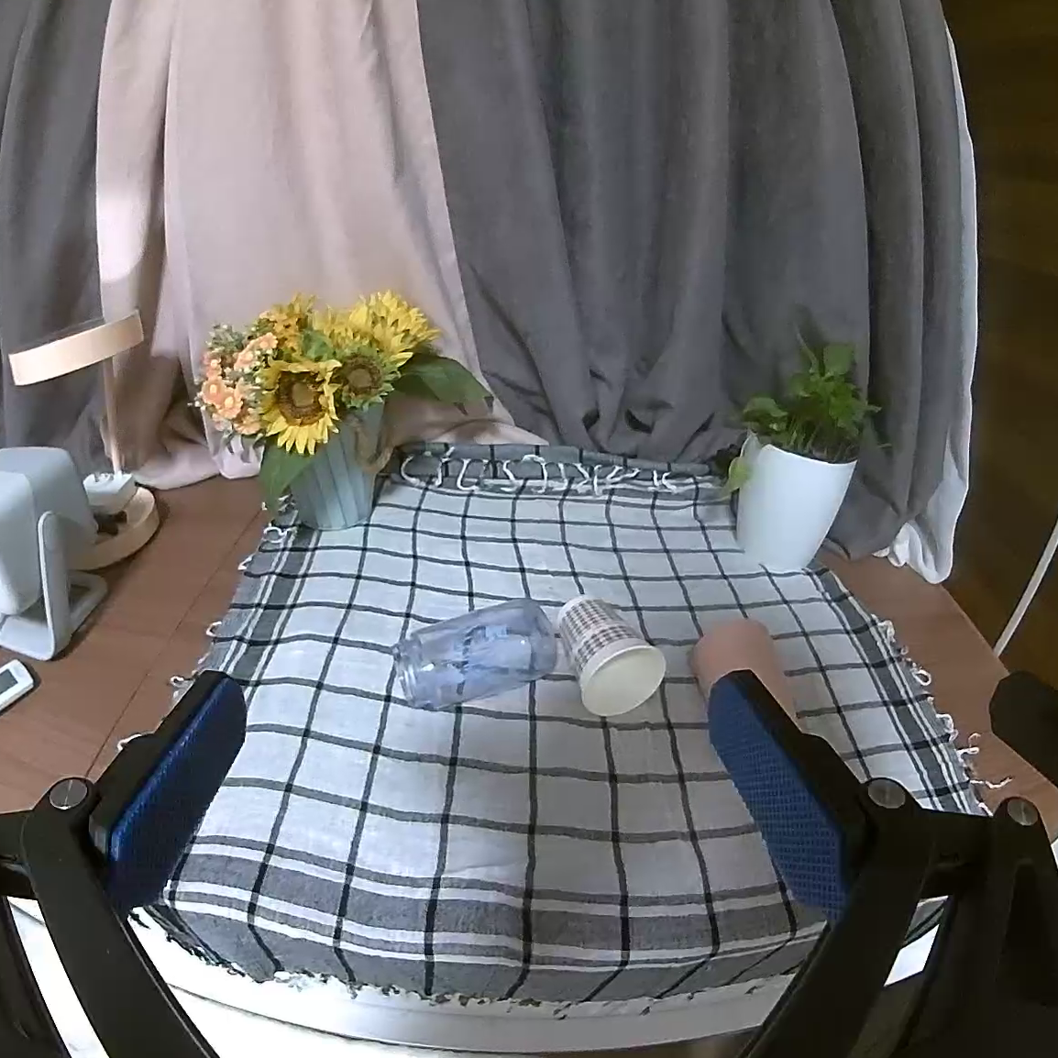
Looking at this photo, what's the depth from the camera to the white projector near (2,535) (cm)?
Its depth is about 36.1 centimeters.

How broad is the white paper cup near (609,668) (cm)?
That'd be about 6.1 centimeters.

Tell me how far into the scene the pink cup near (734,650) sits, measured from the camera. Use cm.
About 40.3 centimeters from the camera.

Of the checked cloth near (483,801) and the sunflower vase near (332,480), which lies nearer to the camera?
That's the checked cloth.

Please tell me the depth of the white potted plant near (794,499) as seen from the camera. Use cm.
54.3 centimeters, roughly.

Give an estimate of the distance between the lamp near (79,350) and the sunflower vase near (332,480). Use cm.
Around 32.4 centimeters, point to point.

